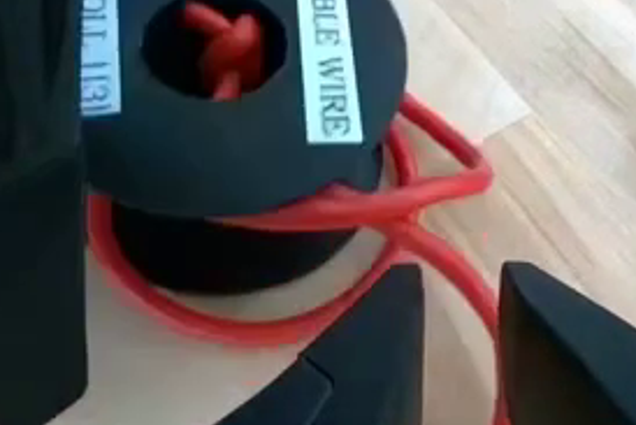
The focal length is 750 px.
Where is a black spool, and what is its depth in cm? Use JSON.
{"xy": [210, 52], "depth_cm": 13.6}
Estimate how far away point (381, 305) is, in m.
0.09
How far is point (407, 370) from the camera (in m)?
0.07
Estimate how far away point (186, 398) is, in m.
0.14
